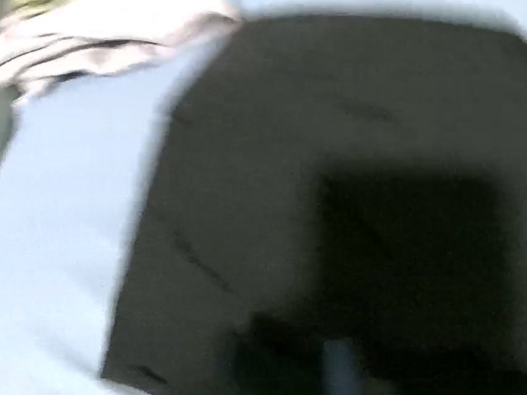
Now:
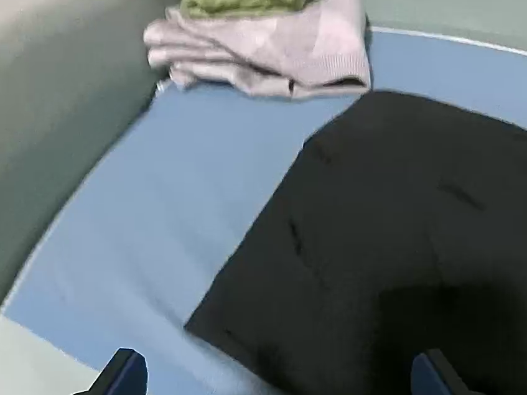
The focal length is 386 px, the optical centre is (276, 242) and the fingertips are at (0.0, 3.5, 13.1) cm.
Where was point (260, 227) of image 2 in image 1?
[143, 235]
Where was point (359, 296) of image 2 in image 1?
[269, 284]
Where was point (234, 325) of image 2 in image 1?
[148, 360]
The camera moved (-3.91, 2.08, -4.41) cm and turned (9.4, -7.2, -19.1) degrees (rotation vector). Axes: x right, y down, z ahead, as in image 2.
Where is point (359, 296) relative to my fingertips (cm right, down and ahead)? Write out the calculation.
Same point in image 1: (269, 284)
Lens distortion: small
Corrected for the turn = (269, 284) rotated by (-9.4, 7.2, 19.1) degrees = (293, 352)
Parallax in x = 293 - 359 = -66 px
Pixels from centre = 293 - 276 = 17 px
Depth = (focal length × move right - pixels from centre × move ahead) / parallax = (386 × (-3.91) - 17 × (-4.41)) / (-66) = (-1509.26 - (-74.97)) / (-66) = -1434.29 / (-66) = 21.7 cm
Right of the camera = (x - centre x) × depth / focal length = (359 - 276) × 21.7 / 386 = 4.7 cm
Down from the camera = (y - centre y) × depth / focal length = (296 - 242) × 21.7 / 386 = 3.0 cm
Offset = (right, down, depth) - fingertips = (4.7, 3.0, 21.7) - (0.0, 3.5, 13.1) = (4.7, -0.5, 8.6) cm
Between the fingers? no
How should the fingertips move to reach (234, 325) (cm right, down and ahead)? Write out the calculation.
Same point in image 1: (148, 360)
Lens distortion: too large to triangulate
Estimated depth ≈ 22.4 cm
Right of the camera = (x - centre x) × depth / focal length = (234 - 276) × 22.4 / 386 = -2.4 cm
Down from the camera = (y - centre y) × depth / focal length = (325 - 242) × 22.4 / 386 = 4.8 cm
Offset = (right, down, depth) - fingertips = (-2.4, 4.8, 22.4) - (0.0, 3.5, 13.1) = (-2.4, 1.3, 9.3) cm
Between the fingers? no
